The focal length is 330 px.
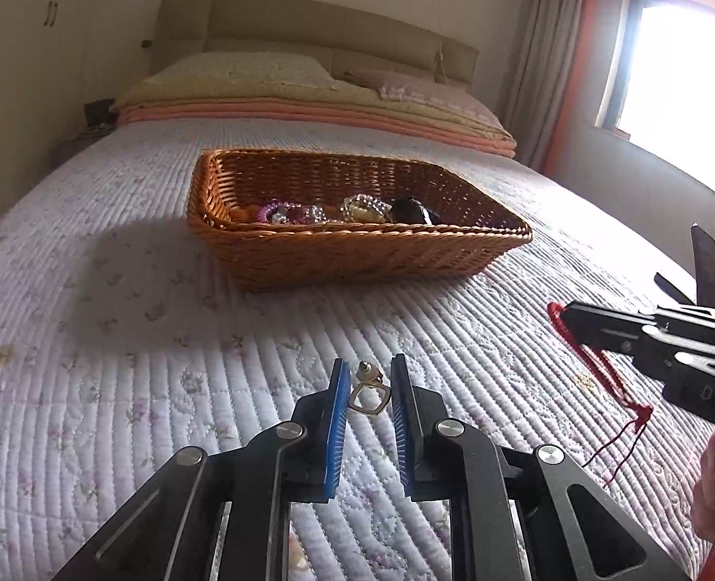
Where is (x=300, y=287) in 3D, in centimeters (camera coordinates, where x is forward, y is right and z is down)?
(23.8, -4.2, -0.2)

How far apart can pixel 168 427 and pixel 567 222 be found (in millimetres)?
772

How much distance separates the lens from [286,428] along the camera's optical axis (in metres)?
0.081

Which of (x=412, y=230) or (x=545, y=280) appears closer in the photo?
(x=412, y=230)

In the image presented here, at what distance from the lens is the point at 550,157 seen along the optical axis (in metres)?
1.754

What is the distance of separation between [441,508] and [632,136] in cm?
216.8

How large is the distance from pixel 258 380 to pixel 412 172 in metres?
0.316

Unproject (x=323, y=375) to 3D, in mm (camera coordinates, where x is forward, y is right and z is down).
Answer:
(178, -19, 47)

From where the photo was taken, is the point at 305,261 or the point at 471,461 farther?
the point at 305,261

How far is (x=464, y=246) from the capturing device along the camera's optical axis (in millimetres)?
243

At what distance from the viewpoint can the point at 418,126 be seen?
3.942ft

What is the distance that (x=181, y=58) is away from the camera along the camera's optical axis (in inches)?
44.15

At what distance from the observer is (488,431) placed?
161 millimetres

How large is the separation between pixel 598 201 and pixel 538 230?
1575 mm

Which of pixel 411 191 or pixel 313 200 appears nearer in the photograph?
pixel 313 200

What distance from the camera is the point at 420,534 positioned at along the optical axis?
0.365 ft

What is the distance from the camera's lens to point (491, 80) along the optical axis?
73.20 inches

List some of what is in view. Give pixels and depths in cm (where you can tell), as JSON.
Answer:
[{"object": "wicker basket", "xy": [351, 254], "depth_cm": 21.5}, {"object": "bright window", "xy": [690, 85]}, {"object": "small gold pendant", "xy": [365, 393]}, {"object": "quilted bedspread", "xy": [107, 361], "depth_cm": 14.6}]
